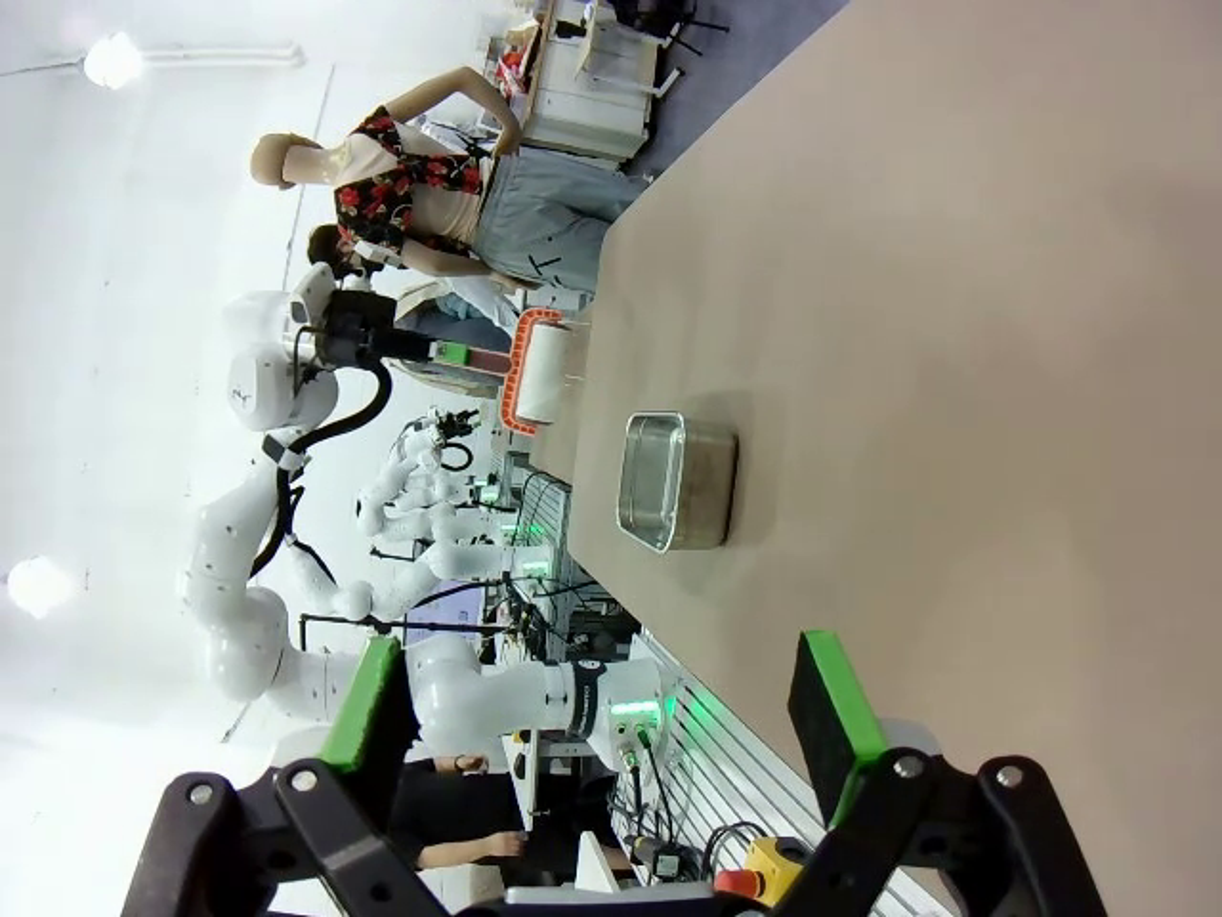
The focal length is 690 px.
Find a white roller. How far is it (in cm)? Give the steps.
Location: (541, 390)
Endpoints: (535, 422), (551, 326)
Span in the image = √((551 − 535)² + (422 − 326)²) = 97 px
Actual span ≈ 10.2 cm
Distance = focal length × actual span / span in the image = 690 × 10.2 / 97 = 72.6 cm
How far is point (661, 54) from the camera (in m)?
3.98
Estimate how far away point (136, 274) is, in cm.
419.3
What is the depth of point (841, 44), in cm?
46.7
